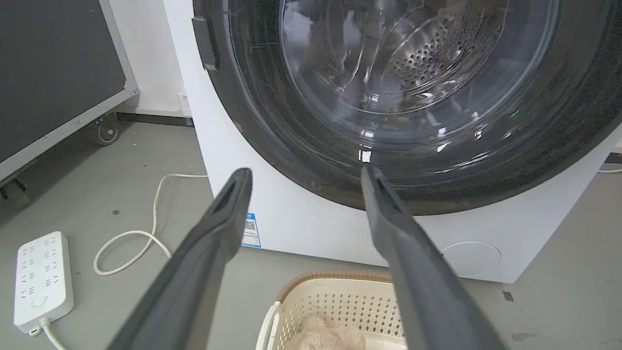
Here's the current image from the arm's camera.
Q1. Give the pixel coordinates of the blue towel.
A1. The camera can't see the blue towel from here.

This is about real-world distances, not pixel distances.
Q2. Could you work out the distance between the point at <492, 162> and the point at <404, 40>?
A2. 0.192 m or so.

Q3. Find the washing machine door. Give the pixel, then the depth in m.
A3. <575, 132>, 0.288 m

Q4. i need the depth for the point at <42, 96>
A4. I'd say 0.736 m.

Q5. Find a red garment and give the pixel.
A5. I can't answer that: there isn't a red garment in the photo.

